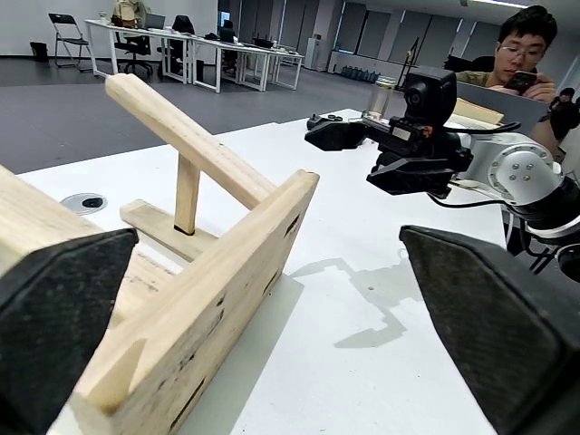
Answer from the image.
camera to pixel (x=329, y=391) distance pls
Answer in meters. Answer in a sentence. The estimated depth of pixel (x=329, y=391) from the camera is 0.222 meters.
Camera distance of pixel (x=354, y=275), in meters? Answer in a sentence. In this image, the depth of pixel (x=354, y=275) is roughly 0.352 meters.
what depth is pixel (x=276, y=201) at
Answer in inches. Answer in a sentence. From where the picture was taken, pixel (x=276, y=201) is about 8.5 inches away.
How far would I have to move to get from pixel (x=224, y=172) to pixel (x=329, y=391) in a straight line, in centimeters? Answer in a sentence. The distance separating pixel (x=224, y=172) and pixel (x=329, y=391) is roughly 20.1 centimeters.
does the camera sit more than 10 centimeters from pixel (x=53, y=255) No.
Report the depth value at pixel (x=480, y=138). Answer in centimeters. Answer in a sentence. In this image, the depth of pixel (x=480, y=138) is roughly 28.9 centimeters.
